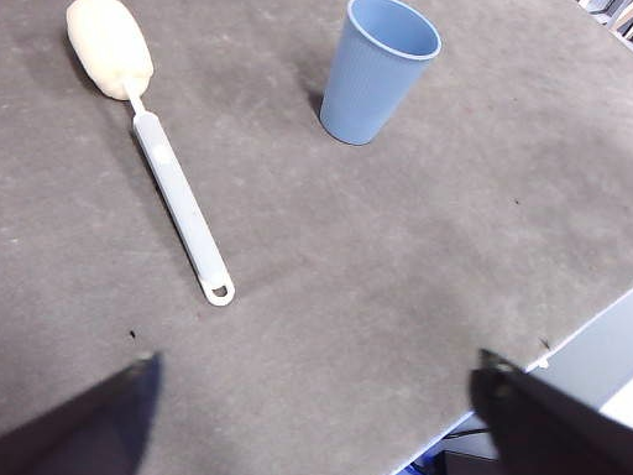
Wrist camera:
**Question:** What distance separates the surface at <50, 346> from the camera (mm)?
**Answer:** 324 mm

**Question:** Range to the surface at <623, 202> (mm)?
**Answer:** 633 mm

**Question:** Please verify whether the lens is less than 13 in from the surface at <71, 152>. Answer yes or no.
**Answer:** no

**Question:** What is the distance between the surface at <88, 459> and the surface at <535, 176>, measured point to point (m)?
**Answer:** 0.587 m

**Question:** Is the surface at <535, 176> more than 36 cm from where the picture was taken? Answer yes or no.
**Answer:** yes

